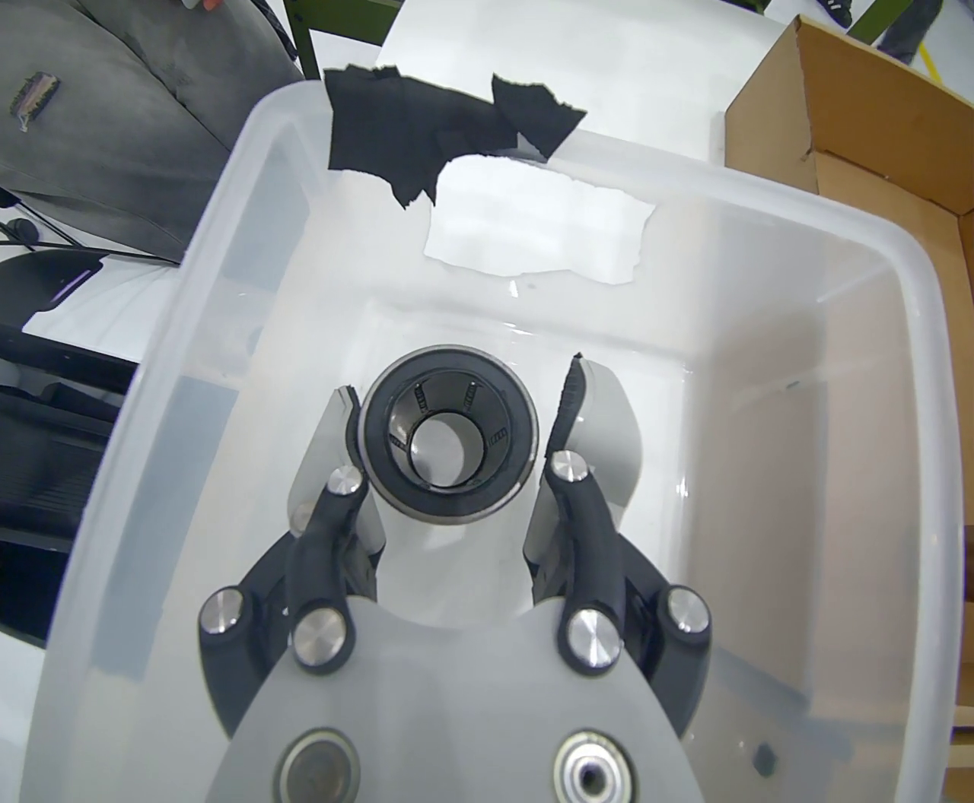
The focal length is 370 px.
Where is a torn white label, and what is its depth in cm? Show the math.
Location: (533, 220)
Edge pixels: (437, 202), (639, 249)
Size in the image = sqrt((639 - 437)^2 + (249 - 202)^2) = 207 px
Real size ≈ 7.1 cm
Distance from the camera = focal length * real size / size in the image = 370 * 7.1 / 207 = 12.7 cm
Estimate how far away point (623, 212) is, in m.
0.110
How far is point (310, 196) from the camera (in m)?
0.121
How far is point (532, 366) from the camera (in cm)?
18.6
